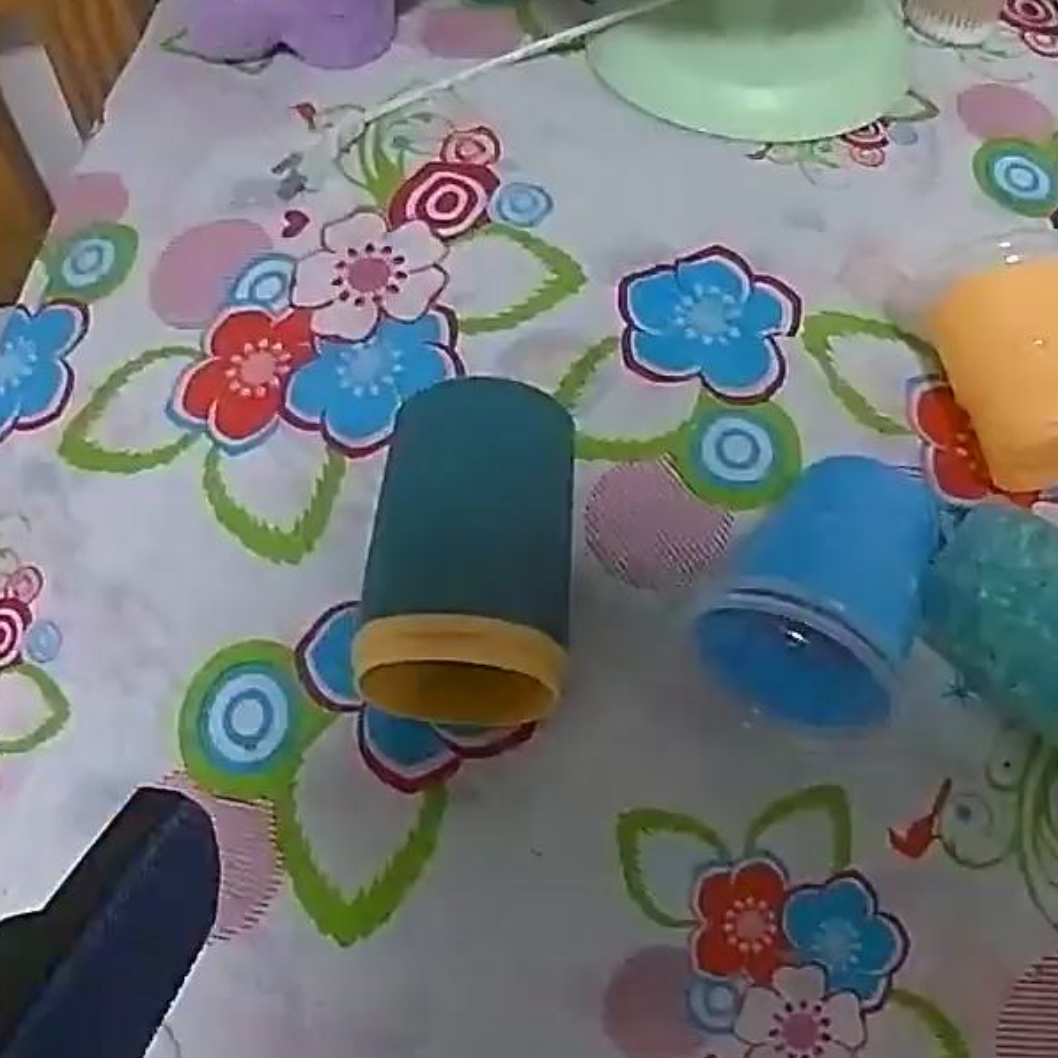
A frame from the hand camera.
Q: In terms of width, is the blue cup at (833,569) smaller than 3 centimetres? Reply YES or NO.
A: NO
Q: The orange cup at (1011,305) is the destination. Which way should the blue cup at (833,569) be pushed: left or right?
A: right
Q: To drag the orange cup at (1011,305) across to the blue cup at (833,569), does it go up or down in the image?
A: down
